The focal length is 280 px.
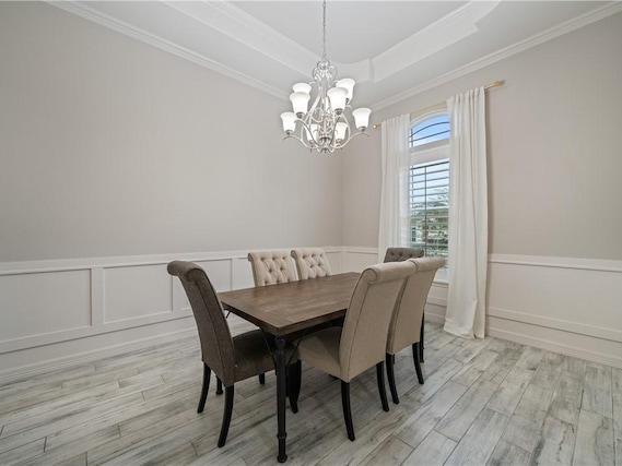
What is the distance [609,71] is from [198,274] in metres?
3.69

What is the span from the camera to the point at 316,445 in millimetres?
1508

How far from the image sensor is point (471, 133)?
3112mm

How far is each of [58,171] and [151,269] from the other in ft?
3.74

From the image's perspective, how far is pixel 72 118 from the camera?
2463 millimetres

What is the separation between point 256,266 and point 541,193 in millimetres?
2901

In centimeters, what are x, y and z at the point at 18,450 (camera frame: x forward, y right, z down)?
(152, -159, 118)

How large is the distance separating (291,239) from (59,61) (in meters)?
2.95

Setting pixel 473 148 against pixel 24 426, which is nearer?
pixel 24 426

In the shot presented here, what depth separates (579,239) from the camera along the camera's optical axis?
252 cm

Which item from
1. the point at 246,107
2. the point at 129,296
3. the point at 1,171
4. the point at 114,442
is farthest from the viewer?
the point at 246,107

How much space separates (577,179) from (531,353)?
1.69 m

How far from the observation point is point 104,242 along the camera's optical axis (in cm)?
261

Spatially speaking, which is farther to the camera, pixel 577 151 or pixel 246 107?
pixel 246 107

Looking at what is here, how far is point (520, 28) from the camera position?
8.71 ft

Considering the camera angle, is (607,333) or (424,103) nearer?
(607,333)

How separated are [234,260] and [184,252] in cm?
60

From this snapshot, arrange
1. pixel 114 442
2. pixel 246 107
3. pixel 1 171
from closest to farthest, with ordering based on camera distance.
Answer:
pixel 114 442
pixel 1 171
pixel 246 107

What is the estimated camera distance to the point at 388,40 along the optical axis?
319 centimetres

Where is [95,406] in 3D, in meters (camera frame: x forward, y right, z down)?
(1.88, -1.45, 1.17)

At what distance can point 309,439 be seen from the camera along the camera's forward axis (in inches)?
61.4

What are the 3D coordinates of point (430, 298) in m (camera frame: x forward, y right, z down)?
(3.58, 1.56, 0.86)

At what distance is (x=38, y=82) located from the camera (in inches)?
91.4
